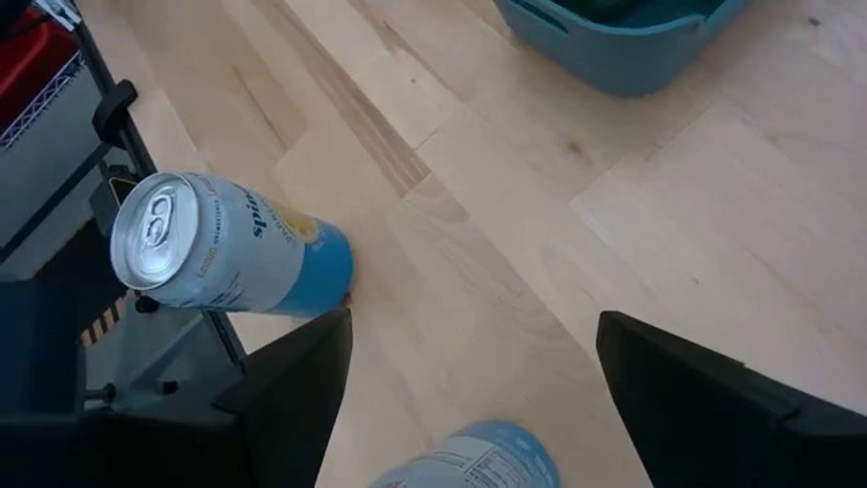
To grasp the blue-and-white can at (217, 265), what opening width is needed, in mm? About 61 mm.
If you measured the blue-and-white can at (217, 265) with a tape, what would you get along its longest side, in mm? About 127 mm.
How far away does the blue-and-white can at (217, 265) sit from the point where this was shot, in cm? About 19.3 cm.
